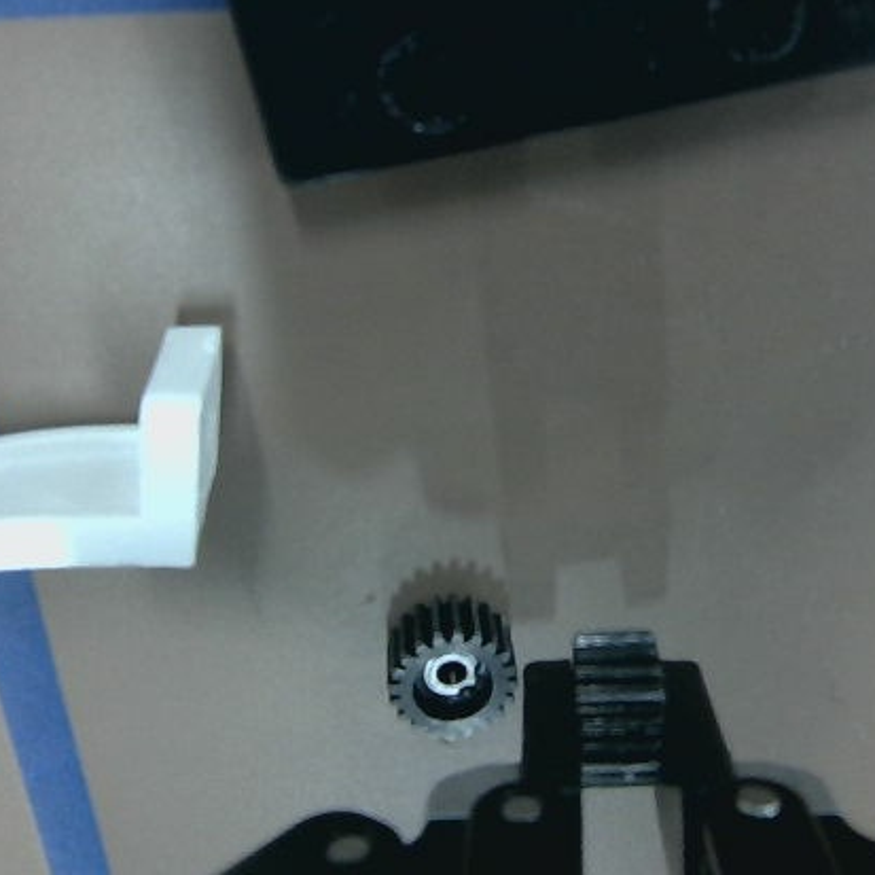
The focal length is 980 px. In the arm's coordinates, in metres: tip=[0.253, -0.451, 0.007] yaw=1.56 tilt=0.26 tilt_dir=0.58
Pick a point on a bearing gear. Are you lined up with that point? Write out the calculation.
Bearing gear: pixel (452, 657)
Going straight down, the gripper lands at: (611, 722)
Offset right in the picture ~ -0.025 m
Offset up in the picture ~ 0.010 m
Picture right, in the arm's axes = (cos(yaw), sin(yaw)) = (cos(1.56), sin(1.56)) = (0.011, 1.000)
Picture up, in the arm's axes = (-sin(yaw), cos(yaw)) = (-1.000, 0.011)
Move = offset right * picture right + offset up * picture up = -0.025 * (0.011, 1.000) + 0.010 * (-1.000, 0.011) = (-0.010, -0.025) m
Target = tip + move = (0.253, -0.451) + (-0.010, -0.025) = (0.243, -0.476) m
Distance to move = sqrt((-0.010)**2 + (-0.025)**2) = 0.027 m
Lined up (within 0.02 m)? 0.027 >= 0.02, so no
